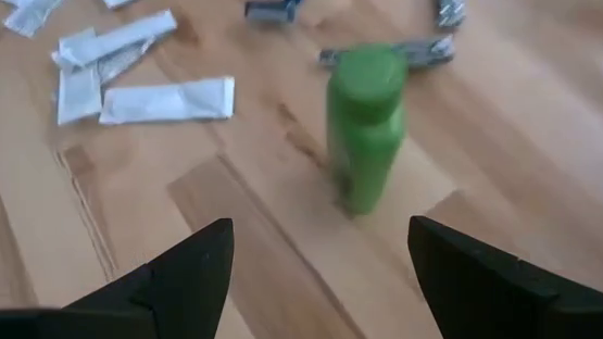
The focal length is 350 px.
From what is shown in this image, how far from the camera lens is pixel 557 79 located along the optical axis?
217 mm

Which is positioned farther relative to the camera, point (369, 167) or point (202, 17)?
point (202, 17)

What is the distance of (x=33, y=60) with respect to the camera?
10.18 inches

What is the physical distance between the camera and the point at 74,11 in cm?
27.7

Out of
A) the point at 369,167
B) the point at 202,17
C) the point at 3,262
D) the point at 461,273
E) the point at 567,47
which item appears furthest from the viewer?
the point at 202,17

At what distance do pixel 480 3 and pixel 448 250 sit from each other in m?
0.228

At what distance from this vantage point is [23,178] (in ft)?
0.714

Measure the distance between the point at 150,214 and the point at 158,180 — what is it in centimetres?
2.1

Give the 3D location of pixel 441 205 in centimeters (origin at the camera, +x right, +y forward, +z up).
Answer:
(7.5, 19.1, -2.0)

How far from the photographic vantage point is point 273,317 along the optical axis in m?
0.174

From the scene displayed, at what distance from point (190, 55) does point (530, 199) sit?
230 millimetres

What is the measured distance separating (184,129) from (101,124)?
2.29 inches

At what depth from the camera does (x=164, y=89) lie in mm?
236

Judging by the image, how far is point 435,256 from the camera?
0.091 metres

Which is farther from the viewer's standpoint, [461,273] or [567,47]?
[567,47]

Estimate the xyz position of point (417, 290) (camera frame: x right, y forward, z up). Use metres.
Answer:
(0.057, 0.175, -0.060)

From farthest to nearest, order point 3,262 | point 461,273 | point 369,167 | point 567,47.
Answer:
1. point 567,47
2. point 3,262
3. point 369,167
4. point 461,273

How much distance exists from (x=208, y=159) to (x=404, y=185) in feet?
0.380

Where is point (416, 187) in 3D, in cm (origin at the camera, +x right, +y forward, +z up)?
(6.3, 19.6, -1.0)

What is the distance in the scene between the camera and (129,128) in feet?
0.743

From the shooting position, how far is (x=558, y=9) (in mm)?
238

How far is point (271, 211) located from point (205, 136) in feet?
0.216

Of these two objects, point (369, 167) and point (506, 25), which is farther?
point (506, 25)
